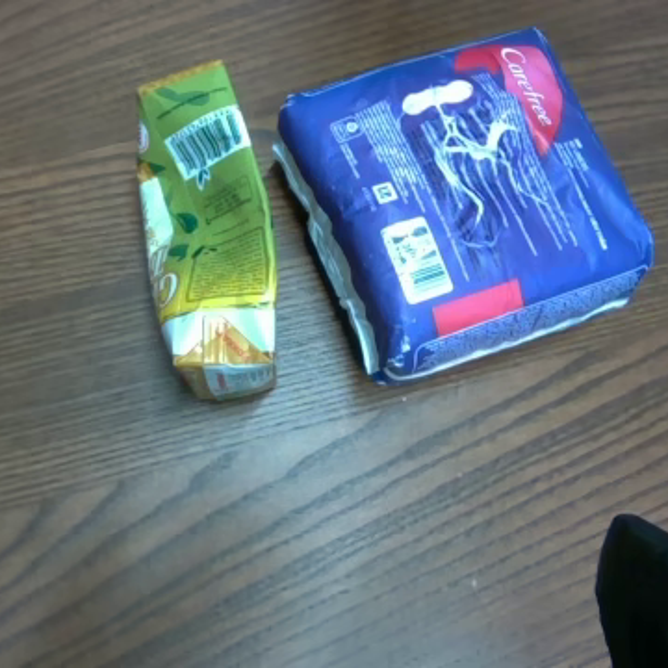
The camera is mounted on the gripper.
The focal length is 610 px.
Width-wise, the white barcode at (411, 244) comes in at 1.9 centimeters.
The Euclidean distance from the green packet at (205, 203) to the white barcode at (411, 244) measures 8.3 centimeters.
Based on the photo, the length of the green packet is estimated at 13.7 centimeters.
